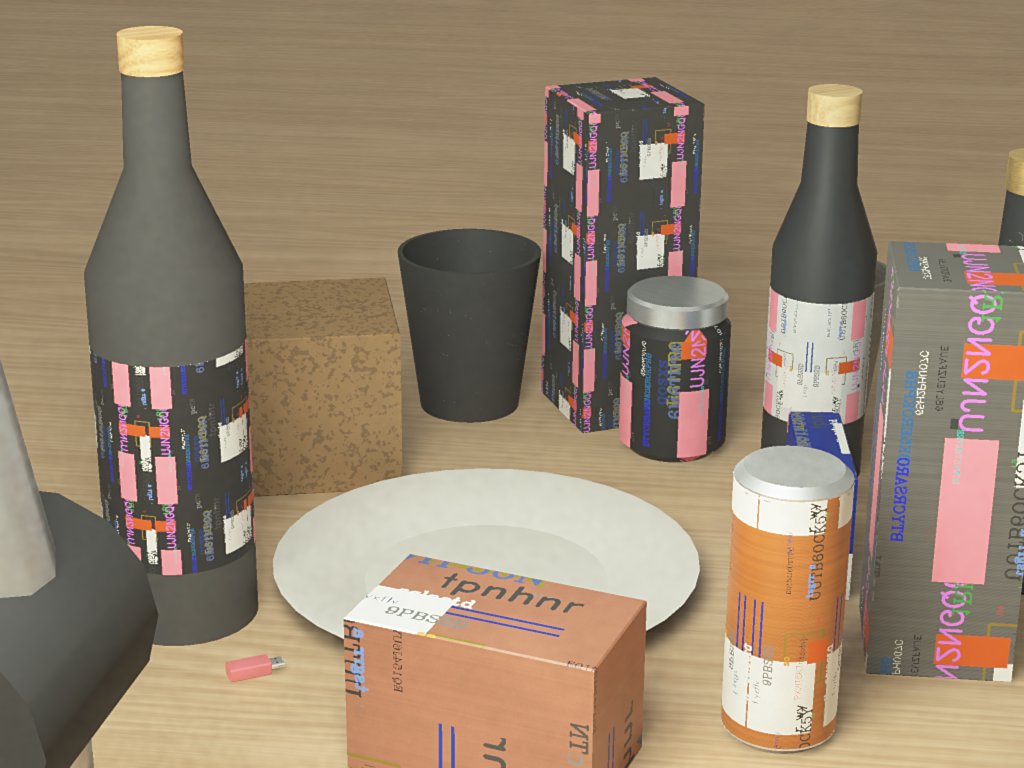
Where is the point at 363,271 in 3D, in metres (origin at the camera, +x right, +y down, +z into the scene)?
(-0.113, -0.086, 1.553)

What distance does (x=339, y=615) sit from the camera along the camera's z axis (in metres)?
1.02

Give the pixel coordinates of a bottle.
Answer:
(172, 363)

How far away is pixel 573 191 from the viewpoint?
1.23 meters

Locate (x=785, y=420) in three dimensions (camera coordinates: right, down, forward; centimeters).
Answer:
(15.9, 2.1, 118.8)

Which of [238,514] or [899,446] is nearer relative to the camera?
[899,446]

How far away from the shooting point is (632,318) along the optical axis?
3.970 ft

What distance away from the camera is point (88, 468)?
1216 millimetres

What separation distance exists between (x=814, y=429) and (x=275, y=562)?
297 mm

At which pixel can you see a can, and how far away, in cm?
(786, 597), 89.6 cm

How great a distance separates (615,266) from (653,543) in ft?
0.68

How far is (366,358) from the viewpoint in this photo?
3.800 feet

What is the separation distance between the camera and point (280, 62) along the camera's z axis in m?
2.19

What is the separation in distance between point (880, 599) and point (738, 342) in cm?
45.7

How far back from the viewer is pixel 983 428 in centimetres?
94.3

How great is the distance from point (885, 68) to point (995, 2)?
405 mm

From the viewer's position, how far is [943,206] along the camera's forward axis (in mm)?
1719

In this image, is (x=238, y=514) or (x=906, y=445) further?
(x=238, y=514)

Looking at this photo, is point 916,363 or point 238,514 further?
point 238,514
